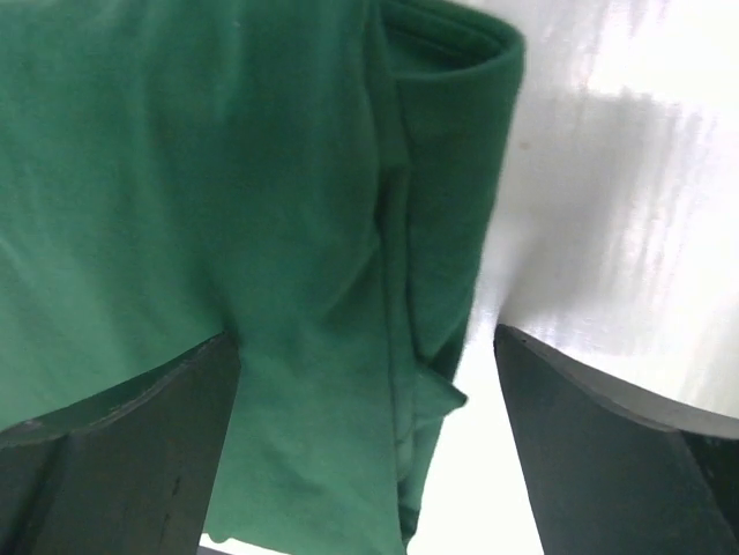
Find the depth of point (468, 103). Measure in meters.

0.109

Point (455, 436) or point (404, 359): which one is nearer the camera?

point (404, 359)

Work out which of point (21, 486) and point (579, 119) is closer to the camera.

point (21, 486)

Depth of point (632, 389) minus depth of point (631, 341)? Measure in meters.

-0.064

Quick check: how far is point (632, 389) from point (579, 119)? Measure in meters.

0.074

